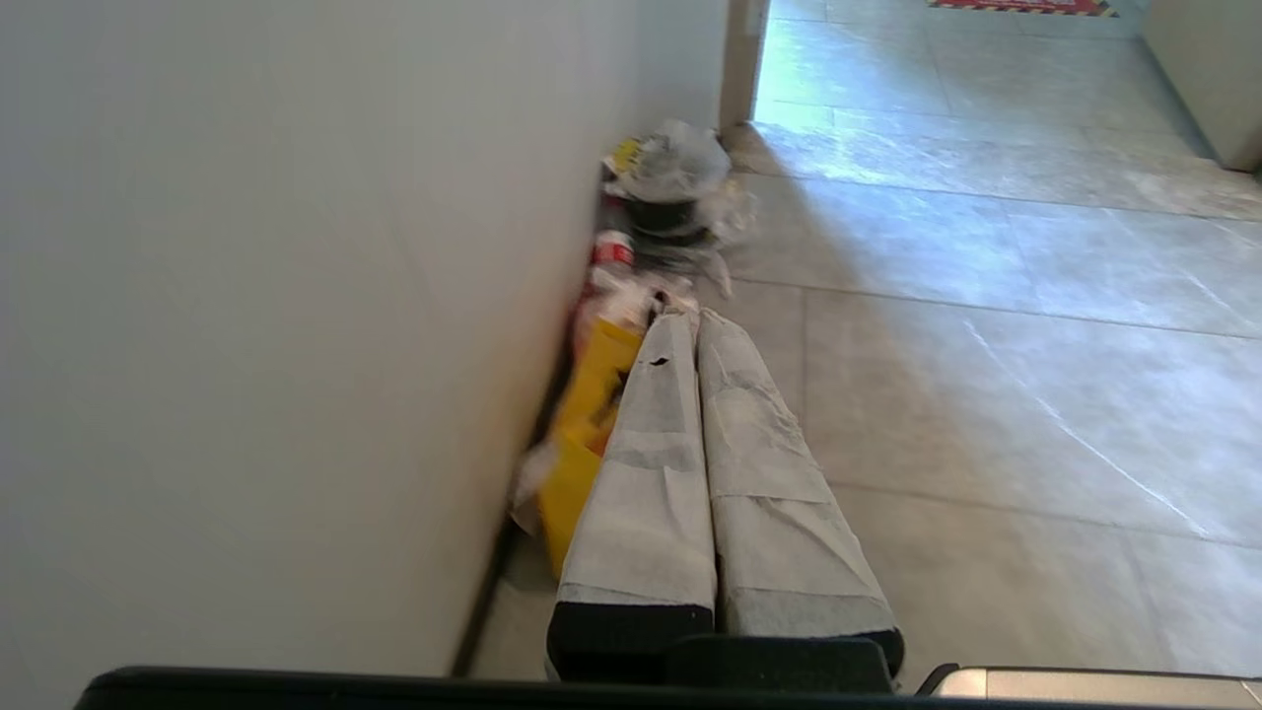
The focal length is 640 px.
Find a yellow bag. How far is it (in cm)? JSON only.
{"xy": [589, 402], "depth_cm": 72.5}
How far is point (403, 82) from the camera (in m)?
0.441
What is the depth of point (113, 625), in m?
0.271
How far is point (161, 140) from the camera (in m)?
0.263
